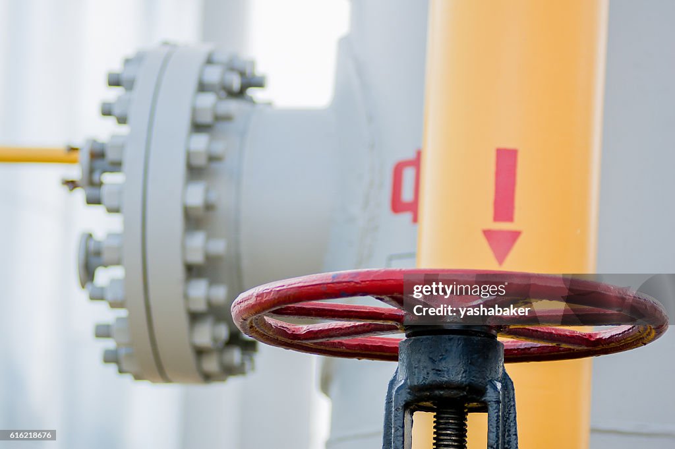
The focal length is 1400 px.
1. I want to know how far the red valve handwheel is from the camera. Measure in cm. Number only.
88.9
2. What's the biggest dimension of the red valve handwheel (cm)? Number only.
30.0
